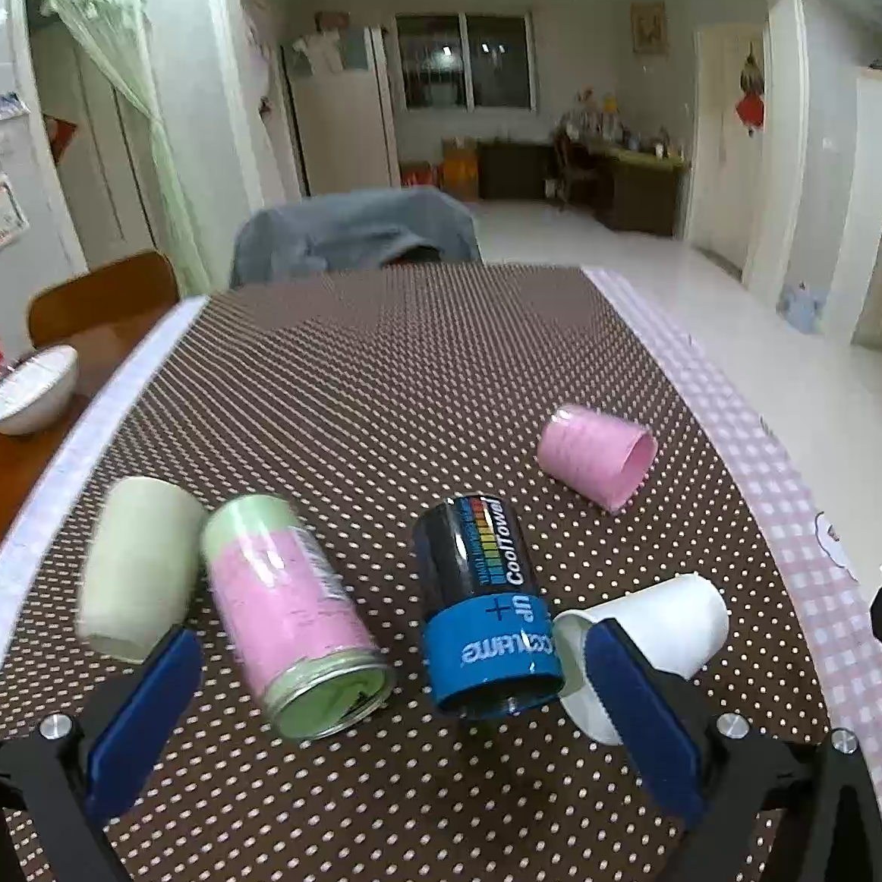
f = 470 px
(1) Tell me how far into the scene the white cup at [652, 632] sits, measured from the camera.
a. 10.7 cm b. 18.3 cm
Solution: b
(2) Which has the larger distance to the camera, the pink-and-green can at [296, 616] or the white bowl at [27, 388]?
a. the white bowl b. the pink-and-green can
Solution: a
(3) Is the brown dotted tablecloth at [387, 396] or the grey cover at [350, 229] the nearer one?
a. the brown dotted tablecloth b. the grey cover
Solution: a
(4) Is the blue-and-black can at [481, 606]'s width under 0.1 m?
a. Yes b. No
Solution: a
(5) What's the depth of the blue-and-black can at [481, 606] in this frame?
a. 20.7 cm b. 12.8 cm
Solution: a
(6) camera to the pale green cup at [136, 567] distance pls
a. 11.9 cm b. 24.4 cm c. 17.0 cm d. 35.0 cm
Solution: b
